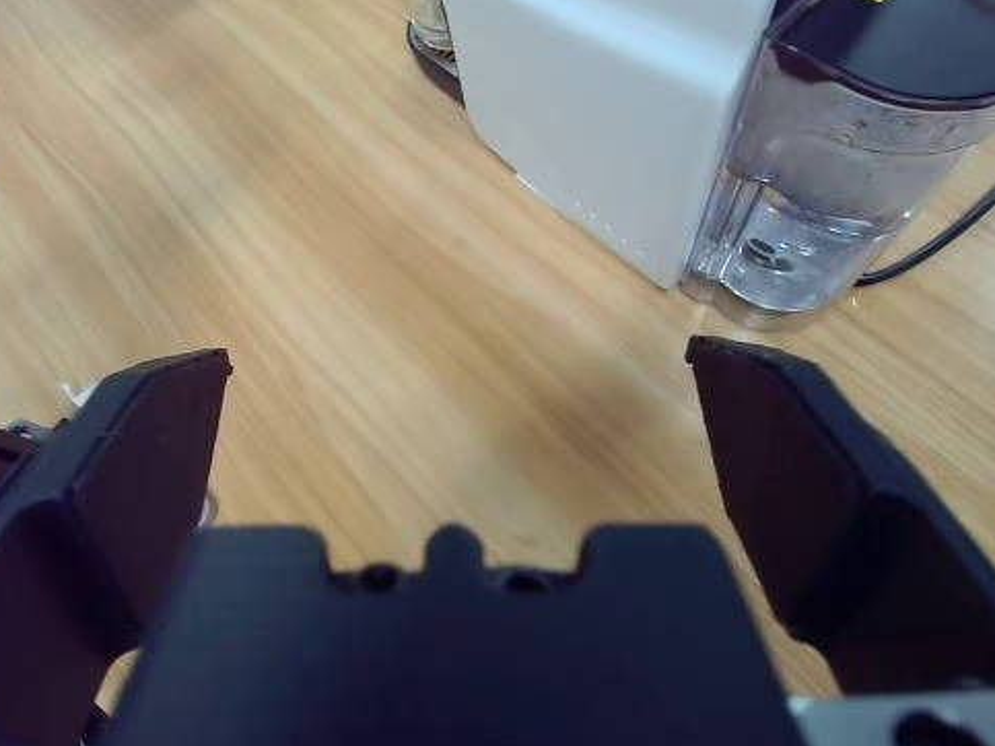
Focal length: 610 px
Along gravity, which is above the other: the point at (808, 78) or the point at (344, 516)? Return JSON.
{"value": "point at (808, 78)"}
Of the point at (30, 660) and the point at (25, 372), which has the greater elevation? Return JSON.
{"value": "point at (30, 660)"}
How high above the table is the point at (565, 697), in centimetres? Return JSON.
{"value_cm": 27.1}
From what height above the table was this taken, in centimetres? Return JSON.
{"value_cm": 32.4}
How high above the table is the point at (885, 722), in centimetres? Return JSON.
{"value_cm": 26.5}
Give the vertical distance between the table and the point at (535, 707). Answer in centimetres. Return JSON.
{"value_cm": 27.2}
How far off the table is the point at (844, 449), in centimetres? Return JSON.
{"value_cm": 23.6}
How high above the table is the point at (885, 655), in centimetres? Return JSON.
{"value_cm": 23.0}
